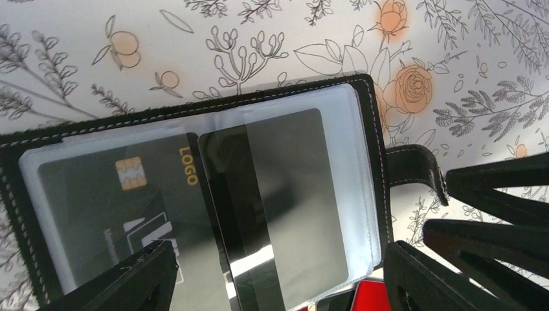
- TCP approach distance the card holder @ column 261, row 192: 1.1 inches
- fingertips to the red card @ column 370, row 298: 3.6 inches
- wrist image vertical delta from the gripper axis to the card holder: 0.3 inches up
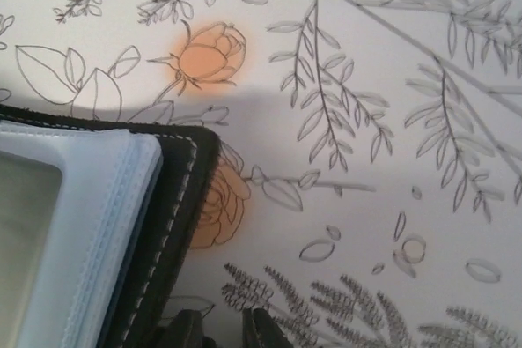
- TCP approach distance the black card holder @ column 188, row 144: 0.5 inches
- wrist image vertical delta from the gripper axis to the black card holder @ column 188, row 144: 1.8 inches up
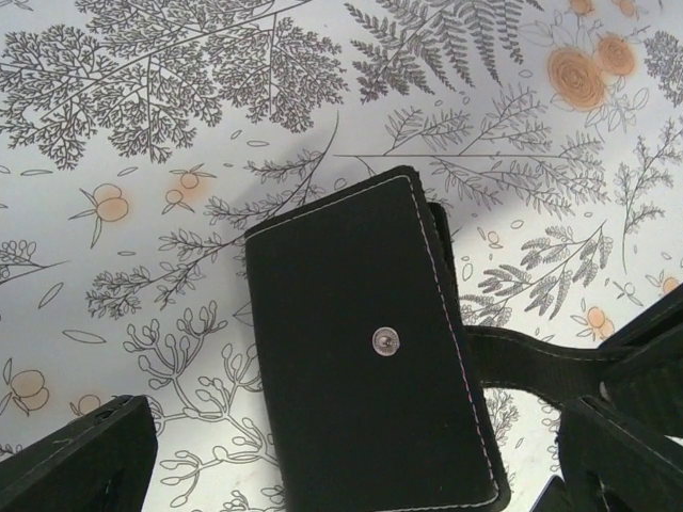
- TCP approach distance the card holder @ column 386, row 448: 1.2 inches
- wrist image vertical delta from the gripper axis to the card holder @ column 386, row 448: 1.6 inches down
